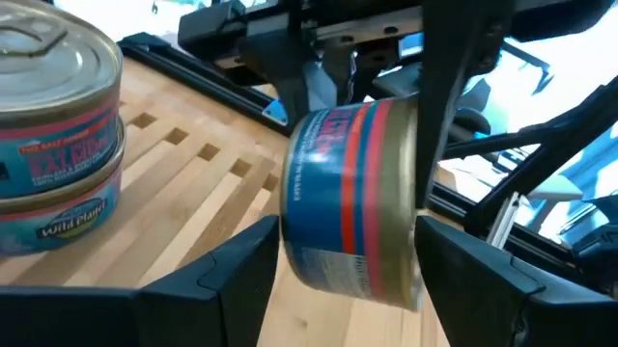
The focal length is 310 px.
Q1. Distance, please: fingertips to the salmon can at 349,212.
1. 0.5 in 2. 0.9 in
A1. 1

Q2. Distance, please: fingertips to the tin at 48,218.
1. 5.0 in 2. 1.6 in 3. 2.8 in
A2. 1

